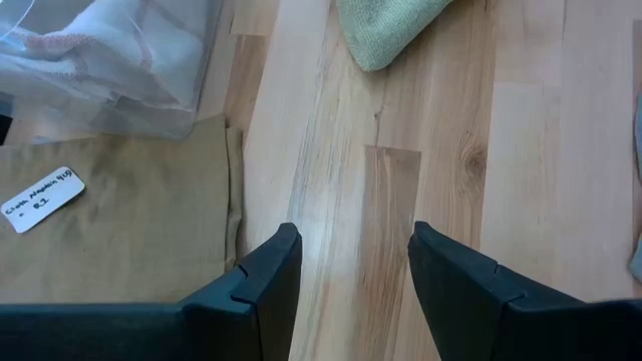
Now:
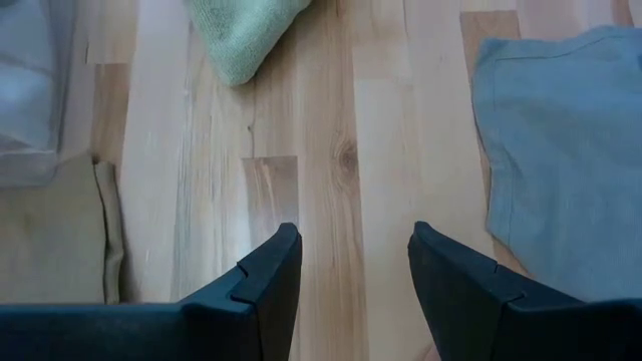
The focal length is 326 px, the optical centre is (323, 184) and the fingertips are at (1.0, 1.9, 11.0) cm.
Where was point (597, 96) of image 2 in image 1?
out of view
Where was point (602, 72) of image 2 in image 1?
out of view
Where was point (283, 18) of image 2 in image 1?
[434, 8]
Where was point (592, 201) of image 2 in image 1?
out of view
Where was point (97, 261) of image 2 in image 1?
[221, 218]
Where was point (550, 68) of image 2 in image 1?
out of view
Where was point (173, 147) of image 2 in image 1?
[298, 123]
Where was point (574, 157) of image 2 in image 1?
out of view
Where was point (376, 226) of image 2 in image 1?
[495, 238]
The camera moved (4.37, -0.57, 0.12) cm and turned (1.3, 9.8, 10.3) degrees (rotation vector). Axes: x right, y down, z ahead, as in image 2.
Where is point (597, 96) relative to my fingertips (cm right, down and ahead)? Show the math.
In image 1: out of view, so can't triangulate
Estimated depth ≈ 20.3 cm
Right of the camera ≈ 17.3 cm
Down from the camera ≈ -5.5 cm
From the fingertips = (right, down, depth) - fingertips = (17.3, -5.5, 20.3) - (1.0, 1.9, 11.0) = (16.3, -7.4, 9.3) cm
Between the fingers? no
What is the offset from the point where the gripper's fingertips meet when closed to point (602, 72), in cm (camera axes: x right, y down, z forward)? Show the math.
In image 1: out of view, so can't triangulate
Estimated depth ≈ 20.7 cm
Right of the camera ≈ 18.0 cm
Down from the camera ≈ -7.2 cm
From the fingertips = (right, down, depth) - fingertips = (18.0, -7.2, 20.7) - (1.0, 1.9, 11.0) = (17.0, -9.1, 9.7) cm
Between the fingers? no
